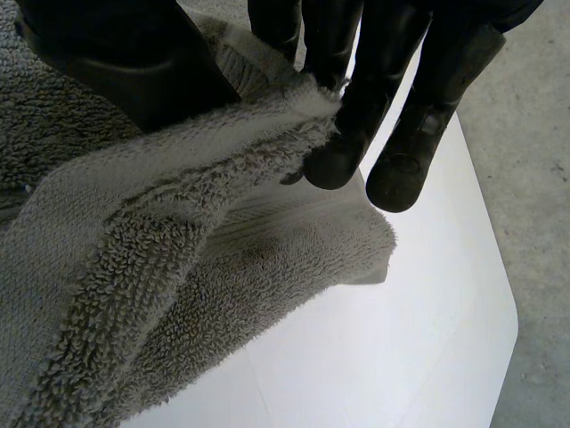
the depth at point x=497, y=308? Use cm. Use a full sentence. In this image, the depth of point x=497, y=308 is roughly 49.7 cm.
point x=474, y=266 further than 30 cm from cam
(Y/N) Y.
Can you tell how far the tabletop near x=400, y=340 is from the camera? Use cm. Use a full sentence. Along the camera's viewing axis, the tabletop near x=400, y=340 is 28.2 cm out.
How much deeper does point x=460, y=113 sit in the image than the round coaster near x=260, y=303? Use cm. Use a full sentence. This image doesn't seem to have a round coaster in it.
